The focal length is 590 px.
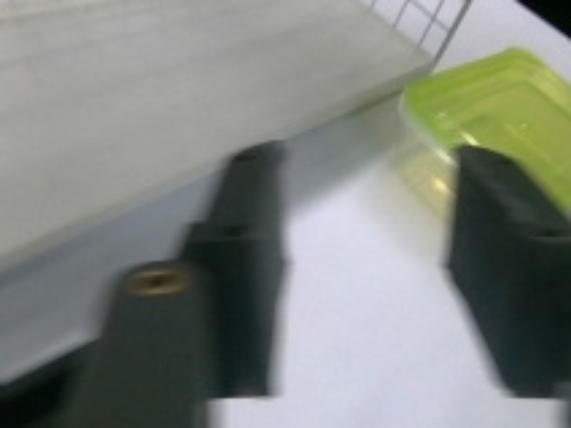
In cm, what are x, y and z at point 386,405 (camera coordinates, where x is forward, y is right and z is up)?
(25.0, 4.4, -8.2)

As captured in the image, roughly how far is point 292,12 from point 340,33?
3.7 centimetres

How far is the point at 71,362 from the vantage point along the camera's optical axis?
0.249ft

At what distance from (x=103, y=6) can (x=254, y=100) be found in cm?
10.6

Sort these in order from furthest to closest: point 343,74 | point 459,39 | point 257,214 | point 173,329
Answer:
point 459,39, point 343,74, point 257,214, point 173,329

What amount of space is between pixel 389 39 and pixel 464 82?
0.308 feet

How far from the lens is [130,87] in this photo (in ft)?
1.008

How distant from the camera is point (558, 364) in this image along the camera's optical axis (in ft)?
0.274

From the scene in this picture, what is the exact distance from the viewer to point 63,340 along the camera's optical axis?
0.752 ft

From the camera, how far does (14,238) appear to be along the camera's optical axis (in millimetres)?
236

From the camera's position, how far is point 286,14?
1.315 feet

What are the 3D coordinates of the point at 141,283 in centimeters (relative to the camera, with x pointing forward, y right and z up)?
(7.8, -1.9, -0.9)

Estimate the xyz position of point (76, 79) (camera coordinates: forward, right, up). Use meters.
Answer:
(0.299, -0.104, 0.068)

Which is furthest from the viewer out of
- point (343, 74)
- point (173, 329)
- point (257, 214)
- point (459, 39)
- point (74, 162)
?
point (459, 39)

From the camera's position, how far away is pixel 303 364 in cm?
25.1

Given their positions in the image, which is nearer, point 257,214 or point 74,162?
point 257,214

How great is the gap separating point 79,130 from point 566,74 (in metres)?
0.427

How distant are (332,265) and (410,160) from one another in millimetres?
108

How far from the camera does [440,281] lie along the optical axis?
0.304 m

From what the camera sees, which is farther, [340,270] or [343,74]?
[343,74]

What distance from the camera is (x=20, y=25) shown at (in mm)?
313

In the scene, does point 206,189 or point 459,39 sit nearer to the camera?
point 206,189

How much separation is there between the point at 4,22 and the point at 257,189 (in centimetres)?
27.3
